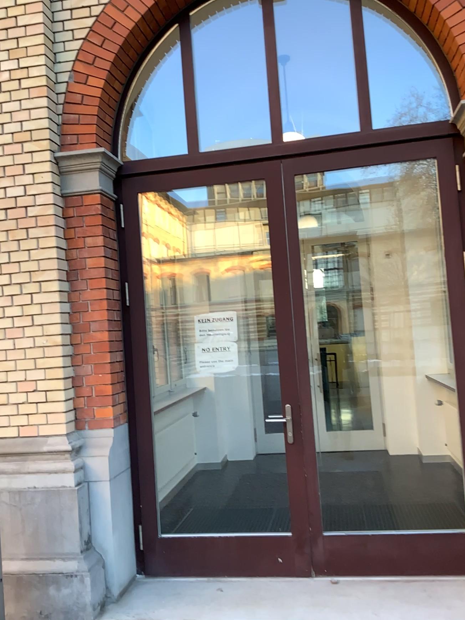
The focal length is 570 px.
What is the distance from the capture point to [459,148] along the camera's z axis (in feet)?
11.8

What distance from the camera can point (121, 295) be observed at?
12.7ft

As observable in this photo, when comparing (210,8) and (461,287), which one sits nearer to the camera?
(461,287)

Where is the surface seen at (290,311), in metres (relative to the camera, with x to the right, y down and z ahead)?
(0.38, 0.01, 3.70)

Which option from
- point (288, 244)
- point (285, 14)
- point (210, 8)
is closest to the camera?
point (288, 244)

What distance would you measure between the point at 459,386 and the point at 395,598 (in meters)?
1.31

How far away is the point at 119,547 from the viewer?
145 inches

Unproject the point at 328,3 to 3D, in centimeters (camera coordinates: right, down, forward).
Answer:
(71, -226, 414)

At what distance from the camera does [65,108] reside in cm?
374

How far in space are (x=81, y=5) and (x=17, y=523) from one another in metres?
3.33

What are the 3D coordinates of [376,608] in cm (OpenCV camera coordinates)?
(81, 169, 322)

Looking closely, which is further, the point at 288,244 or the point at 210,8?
the point at 210,8

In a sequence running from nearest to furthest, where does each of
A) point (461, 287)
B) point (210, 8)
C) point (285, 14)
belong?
point (461, 287)
point (210, 8)
point (285, 14)

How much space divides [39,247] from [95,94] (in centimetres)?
109

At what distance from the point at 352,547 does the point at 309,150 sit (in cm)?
257

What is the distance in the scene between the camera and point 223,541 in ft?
12.4

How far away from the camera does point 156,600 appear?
3.53 metres

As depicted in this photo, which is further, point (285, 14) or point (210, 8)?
point (285, 14)

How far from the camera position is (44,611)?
331 centimetres

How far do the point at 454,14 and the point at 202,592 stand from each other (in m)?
3.88

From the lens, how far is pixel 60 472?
11.6ft

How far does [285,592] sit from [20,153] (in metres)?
3.26

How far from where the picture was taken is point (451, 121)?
3.60 meters
